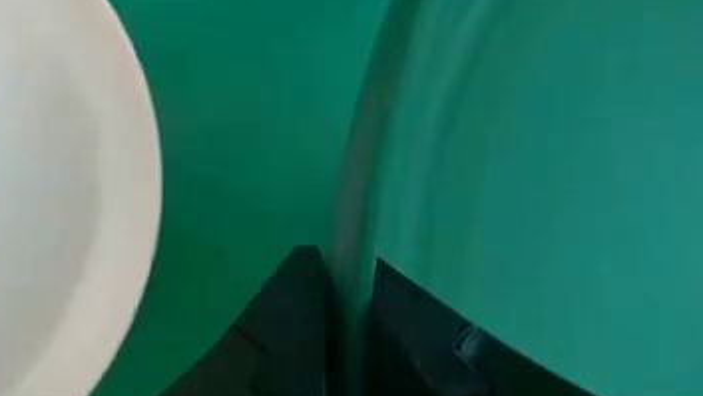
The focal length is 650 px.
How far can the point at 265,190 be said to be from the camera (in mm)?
242

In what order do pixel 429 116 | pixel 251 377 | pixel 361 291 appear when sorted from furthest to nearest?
pixel 429 116, pixel 361 291, pixel 251 377

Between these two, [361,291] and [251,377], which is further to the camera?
[361,291]

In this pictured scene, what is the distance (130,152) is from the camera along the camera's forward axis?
200mm

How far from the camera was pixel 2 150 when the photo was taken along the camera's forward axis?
0.579 ft

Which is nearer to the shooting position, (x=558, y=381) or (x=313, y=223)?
(x=558, y=381)

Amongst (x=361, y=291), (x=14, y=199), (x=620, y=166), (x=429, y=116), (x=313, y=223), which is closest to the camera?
(x=361, y=291)

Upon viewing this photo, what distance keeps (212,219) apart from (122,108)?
0.162 feet

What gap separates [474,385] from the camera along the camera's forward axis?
0.213 ft

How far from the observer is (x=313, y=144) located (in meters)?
0.263

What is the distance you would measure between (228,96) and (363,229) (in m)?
0.159

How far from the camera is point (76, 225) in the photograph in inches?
7.32

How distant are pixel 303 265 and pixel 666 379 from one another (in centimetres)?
11.3

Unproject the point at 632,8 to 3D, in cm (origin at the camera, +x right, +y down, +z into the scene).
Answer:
(6.0, -4.1, 14.5)

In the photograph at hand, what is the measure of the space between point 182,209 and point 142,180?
2.1 centimetres

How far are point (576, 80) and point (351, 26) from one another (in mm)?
173

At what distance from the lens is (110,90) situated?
0.656ft

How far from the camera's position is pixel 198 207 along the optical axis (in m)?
0.220

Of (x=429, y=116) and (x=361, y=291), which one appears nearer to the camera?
(x=361, y=291)

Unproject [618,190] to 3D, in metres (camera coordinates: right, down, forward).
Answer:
(0.059, -0.002, 0.153)

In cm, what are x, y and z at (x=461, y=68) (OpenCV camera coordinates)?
(2.0, -2.4, 12.3)

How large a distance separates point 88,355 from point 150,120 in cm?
7.5

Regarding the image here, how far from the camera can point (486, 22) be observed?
12.3 cm
